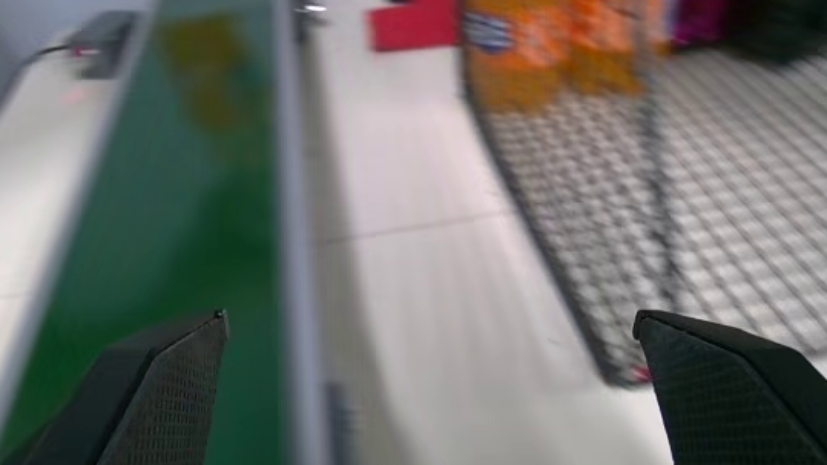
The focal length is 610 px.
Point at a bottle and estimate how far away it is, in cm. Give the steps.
Location: (517, 29)
Edges: (467, 9), (566, 9)
Apparent span = 566 − 467 = 99 px
Actual span ≈ 5.7 cm
Distance from the camera = focal length × actual span / apparent span = 610 × 5.7 / 99 = 35.1 cm
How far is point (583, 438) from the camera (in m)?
0.22
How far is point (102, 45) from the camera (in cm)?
48.7
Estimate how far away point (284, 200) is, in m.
0.23
